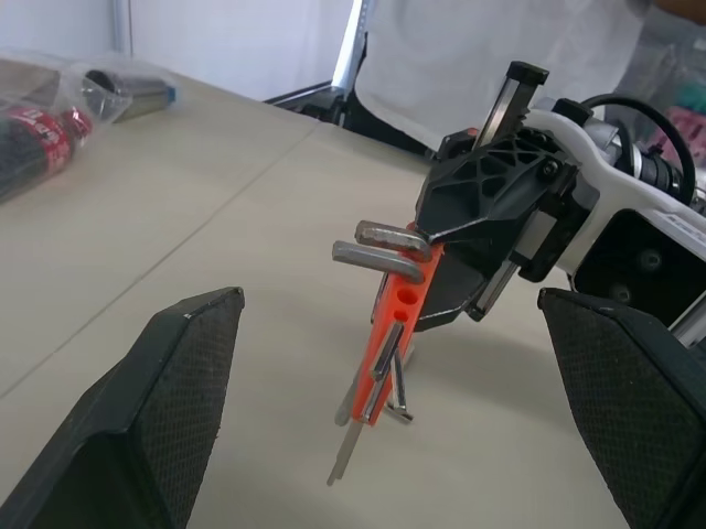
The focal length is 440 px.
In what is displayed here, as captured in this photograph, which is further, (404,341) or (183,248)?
(183,248)

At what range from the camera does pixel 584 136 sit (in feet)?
0.545

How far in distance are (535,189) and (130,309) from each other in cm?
26.7

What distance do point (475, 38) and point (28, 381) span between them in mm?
606

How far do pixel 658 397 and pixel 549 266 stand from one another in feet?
0.342

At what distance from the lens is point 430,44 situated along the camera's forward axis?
0.601 meters

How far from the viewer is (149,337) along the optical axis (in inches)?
2.76

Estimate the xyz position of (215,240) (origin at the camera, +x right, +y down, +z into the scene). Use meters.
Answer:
(-0.120, -0.023, 0.381)

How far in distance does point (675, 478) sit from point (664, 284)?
114 mm

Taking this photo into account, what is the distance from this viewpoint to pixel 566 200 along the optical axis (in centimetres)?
14.9

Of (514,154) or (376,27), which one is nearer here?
(514,154)

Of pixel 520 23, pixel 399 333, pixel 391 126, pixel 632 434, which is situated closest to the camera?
pixel 632 434

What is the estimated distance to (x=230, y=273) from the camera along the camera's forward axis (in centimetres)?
35.1

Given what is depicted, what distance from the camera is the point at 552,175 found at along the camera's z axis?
0.467ft

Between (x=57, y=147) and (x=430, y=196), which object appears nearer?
(x=430, y=196)

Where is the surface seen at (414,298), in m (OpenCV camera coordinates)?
(0.015, 0.008, 0.110)

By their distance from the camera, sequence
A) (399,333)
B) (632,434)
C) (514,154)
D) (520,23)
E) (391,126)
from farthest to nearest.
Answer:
(391,126) > (520,23) > (514,154) > (399,333) > (632,434)

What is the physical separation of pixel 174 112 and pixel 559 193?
567 mm

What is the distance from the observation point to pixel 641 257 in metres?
0.156

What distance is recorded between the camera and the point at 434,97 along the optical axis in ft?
2.068

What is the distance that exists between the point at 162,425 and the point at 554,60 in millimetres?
643

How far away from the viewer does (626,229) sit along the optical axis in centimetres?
15.7

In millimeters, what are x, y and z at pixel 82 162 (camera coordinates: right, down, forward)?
(-267, -104, 427)
